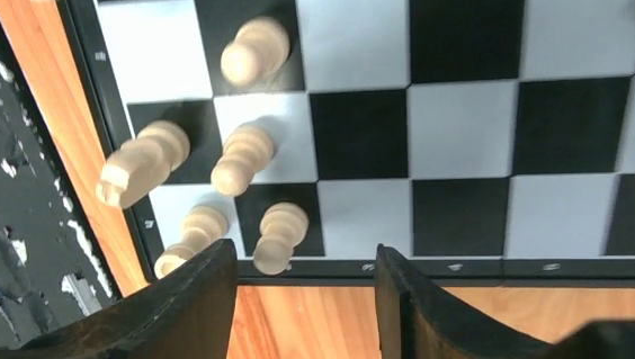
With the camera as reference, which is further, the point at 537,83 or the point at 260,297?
the point at 260,297

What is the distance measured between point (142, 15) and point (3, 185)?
115 millimetres

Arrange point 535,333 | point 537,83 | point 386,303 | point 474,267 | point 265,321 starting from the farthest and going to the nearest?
1. point 265,321
2. point 535,333
3. point 474,267
4. point 537,83
5. point 386,303

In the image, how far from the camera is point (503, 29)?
0.137m

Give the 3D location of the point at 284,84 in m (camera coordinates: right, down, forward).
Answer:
(-0.010, -0.030, 0.155)

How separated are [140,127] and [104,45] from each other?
0.094 ft

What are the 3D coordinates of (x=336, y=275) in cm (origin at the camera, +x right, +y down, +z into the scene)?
(0.7, 3.7, 18.5)

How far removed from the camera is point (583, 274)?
16.8 centimetres

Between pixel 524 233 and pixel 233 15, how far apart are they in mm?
119

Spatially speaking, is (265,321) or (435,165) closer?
(435,165)

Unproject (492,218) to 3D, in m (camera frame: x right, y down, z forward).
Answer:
(0.060, 0.014, 0.164)

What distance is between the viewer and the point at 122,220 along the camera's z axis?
0.685 feet

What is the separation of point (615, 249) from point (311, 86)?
0.383 ft

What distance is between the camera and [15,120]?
19.6 centimetres

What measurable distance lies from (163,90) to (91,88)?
2.6 centimetres

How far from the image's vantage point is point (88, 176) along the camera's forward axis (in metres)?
0.202

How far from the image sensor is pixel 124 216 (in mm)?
188

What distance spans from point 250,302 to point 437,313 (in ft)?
0.476

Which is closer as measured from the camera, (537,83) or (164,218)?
(537,83)

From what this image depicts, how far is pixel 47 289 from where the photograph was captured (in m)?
0.235

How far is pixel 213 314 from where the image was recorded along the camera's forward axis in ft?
0.383

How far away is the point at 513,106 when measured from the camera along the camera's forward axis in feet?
0.480

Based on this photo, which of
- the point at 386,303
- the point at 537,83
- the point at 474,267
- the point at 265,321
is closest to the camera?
the point at 386,303
